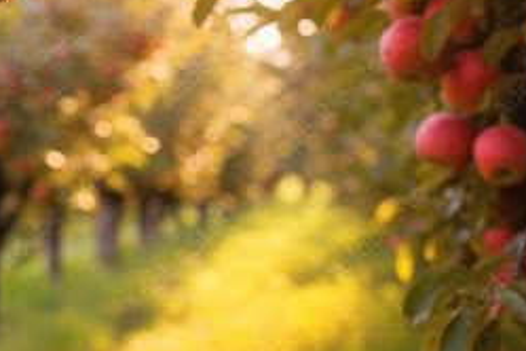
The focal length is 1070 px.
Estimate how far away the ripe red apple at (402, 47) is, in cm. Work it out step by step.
Endpoints: (403, 16), (403, 79)
Real size ≈ 10.5 cm
Size in the image = 79 - 16 = 63 px
Depth = focal length * real size / size in the image = 1070 * 10.5 / 63 = 178.3 cm
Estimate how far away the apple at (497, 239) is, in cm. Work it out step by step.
Endpoints: (482, 237), (513, 237)
Real size ≈ 5.5 cm
Size in the image = 513 - 482 = 31 px
Depth = focal length * real size / size in the image = 1070 * 5.5 / 31 = 189.8 cm
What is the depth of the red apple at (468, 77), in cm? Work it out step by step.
Endpoints: (483, 53), (448, 107)
Real size ≈ 10.8 cm
Size in the image = sqrt((483 - 448)^2 + (107 - 53)^2) = 64 px
Depth = focal length * real size / size in the image = 1070 * 10.8 / 64 = 180.6 cm
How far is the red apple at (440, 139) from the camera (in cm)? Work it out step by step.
Endpoints: (414, 138), (473, 138)
Real size ≈ 10.3 cm
Size in the image = 473 - 414 = 59 px
Depth = focal length * real size / size in the image = 1070 * 10.3 / 59 = 186.8 cm
